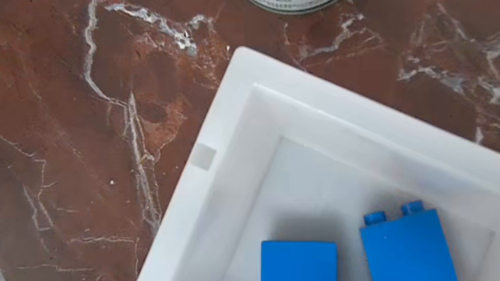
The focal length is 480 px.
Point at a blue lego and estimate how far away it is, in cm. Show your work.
Location: (406, 244)
Endpoints: (370, 274), (449, 252)
Apparent span = sqrt((449 - 370)^2 + (274 - 252)^2) = 82 px
Actual span: about 3.2 cm
Depth = focal length * actual span / apparent span = 480 * 3.2 / 82 = 18.7 cm
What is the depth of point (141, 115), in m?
0.242
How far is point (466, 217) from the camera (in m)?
0.200
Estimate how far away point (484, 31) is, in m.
0.216
